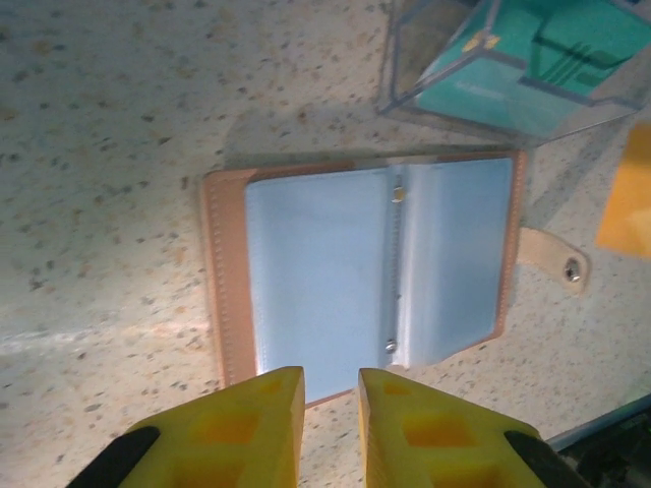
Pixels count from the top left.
is the speckled table near (92, 204) nearer to camera compared to the card holder near (336, 275)
Format: JSON
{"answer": true}

The spot at pixel (543, 330): less than 10 centimeters from camera? Format: JSON
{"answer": false}

How far would I have to move to get from the card holder near (336, 275) to the speckled table near (92, 204) in a straight line? Give it in centimeters. A rough figure will do. Format: JSON
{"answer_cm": 9}

Can you tell how far the spot at pixel (357, 125) is from the camera? Give it in centimeters. A rough figure will do. Format: JSON
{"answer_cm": 15}

From this vantage point, how far off is the spot at pixel (187, 384)? Give it in centimeters. A rough figure will do. Format: JSON
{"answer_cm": 15}

How far away does the spot at pixel (171, 268) sit from the point where this was shot? Give it in centimeters. A rough figure will do. Format: JSON
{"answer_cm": 13}

